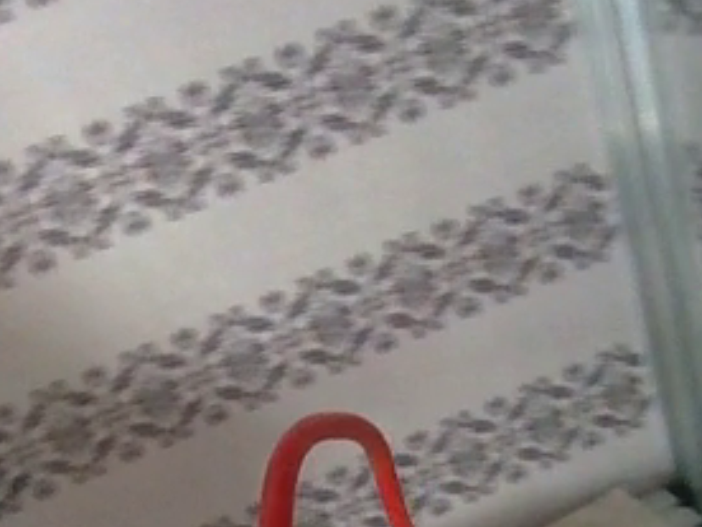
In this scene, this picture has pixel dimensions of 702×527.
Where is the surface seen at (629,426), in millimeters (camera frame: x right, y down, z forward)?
(200, 118, 728)

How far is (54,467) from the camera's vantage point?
609 mm

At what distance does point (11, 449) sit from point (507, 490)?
1.129 feet

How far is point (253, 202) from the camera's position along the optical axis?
2.009 feet

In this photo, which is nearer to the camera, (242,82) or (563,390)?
(242,82)

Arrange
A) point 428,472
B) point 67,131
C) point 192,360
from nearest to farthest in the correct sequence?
point 67,131, point 192,360, point 428,472

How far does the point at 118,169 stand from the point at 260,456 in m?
0.207

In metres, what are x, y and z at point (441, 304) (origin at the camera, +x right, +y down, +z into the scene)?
(0.058, 0.028, 0.664)

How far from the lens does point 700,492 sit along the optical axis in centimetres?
72.1

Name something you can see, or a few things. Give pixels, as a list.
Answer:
- red cable (331, 426)

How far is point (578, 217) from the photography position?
67.8cm

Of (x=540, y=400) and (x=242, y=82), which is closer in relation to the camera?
(x=242, y=82)

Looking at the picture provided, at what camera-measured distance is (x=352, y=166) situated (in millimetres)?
626

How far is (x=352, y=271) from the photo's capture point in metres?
0.641

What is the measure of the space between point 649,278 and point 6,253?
416 mm

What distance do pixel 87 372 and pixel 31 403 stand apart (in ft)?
0.129

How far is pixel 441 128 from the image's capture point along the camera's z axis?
0.637 meters

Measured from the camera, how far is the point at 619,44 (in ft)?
2.081
